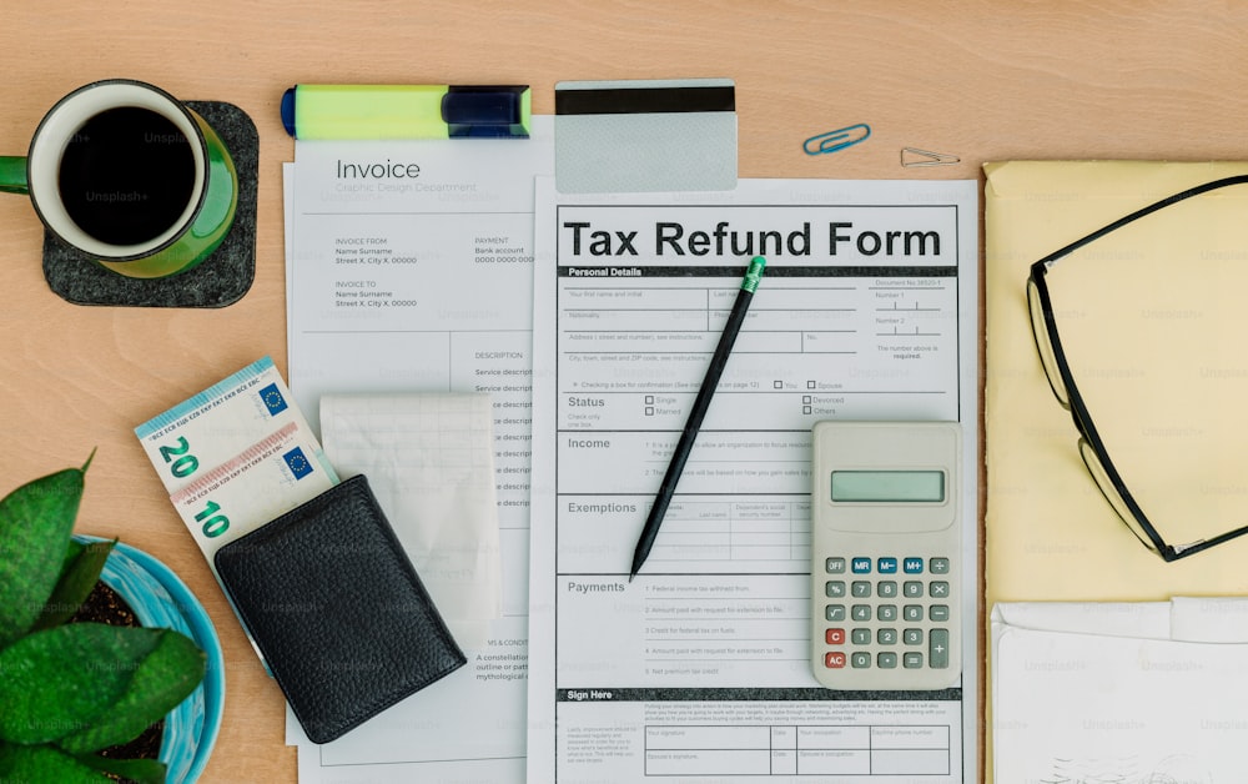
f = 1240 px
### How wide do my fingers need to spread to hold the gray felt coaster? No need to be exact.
10 centimeters.

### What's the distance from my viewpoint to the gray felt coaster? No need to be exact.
59 centimeters.

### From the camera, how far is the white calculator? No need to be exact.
58 centimeters.

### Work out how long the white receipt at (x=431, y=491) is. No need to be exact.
12 centimeters.

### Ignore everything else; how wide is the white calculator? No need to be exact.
7 centimeters.

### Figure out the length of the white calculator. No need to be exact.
12 centimeters.

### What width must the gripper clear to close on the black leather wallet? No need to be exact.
8 centimeters.

